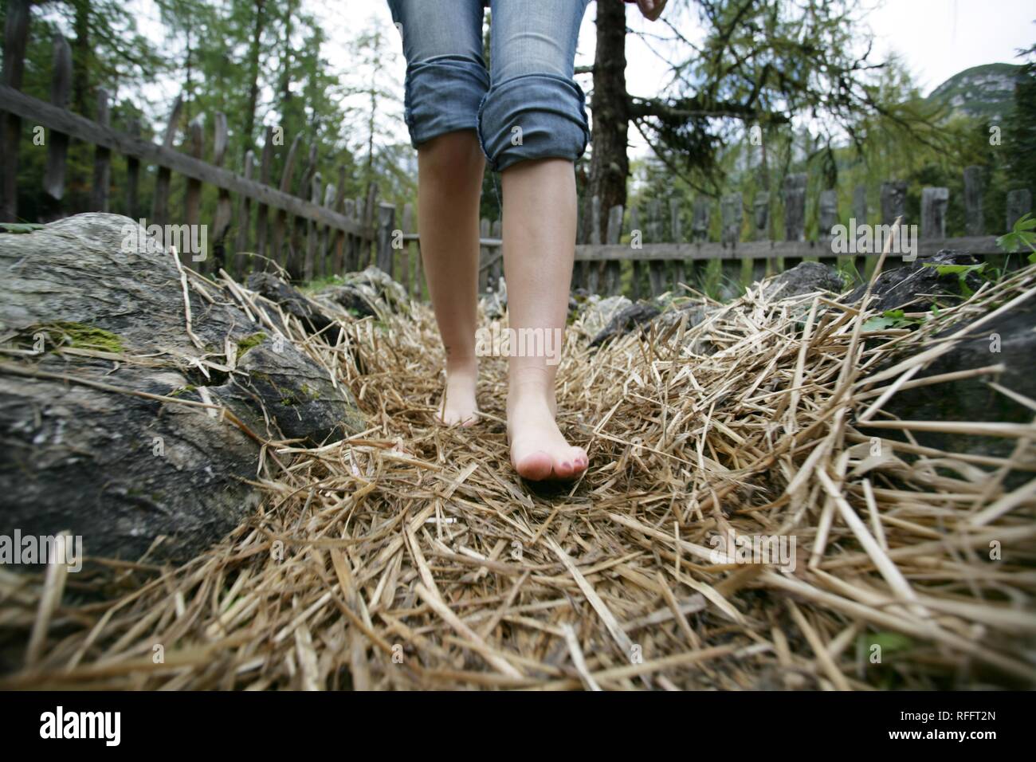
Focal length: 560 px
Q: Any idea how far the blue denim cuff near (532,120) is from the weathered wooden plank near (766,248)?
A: ~260.7 cm
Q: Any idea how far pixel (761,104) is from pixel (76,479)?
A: ~452.5 cm
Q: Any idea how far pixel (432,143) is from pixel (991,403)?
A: ~96.0 cm
